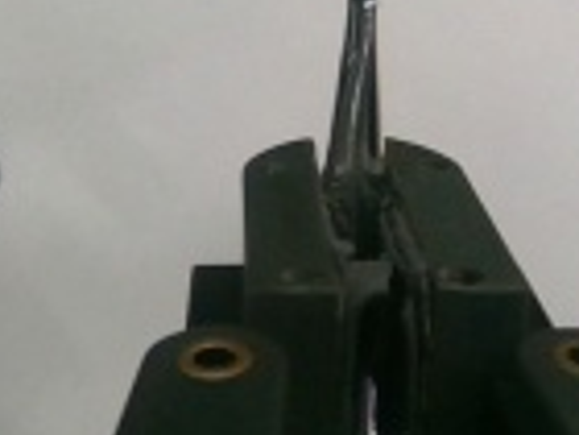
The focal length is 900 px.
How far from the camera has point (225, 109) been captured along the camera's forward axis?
0.380 m

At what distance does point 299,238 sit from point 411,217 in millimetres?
12

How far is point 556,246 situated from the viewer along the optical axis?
32.0 centimetres

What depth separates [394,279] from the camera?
0.284ft

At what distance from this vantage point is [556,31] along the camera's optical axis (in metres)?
0.392

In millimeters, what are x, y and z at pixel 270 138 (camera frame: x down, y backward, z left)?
(-32, -367, 8)

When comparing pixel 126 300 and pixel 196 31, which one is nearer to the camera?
pixel 126 300

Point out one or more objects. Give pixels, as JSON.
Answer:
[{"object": "pen", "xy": [366, 64]}]

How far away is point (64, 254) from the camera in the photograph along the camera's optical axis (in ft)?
1.107

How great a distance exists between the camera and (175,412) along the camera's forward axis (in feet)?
0.217

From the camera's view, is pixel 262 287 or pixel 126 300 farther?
pixel 126 300

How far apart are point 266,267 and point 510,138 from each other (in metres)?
0.288

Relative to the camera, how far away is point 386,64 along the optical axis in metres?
0.388

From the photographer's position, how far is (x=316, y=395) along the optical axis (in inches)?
3.16

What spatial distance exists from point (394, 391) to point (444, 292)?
0.041ft

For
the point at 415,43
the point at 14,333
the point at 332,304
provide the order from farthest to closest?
the point at 415,43 → the point at 14,333 → the point at 332,304

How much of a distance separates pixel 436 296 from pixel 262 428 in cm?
2.1

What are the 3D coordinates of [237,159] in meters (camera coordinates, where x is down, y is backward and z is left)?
(-0.023, -0.361, 0.021)
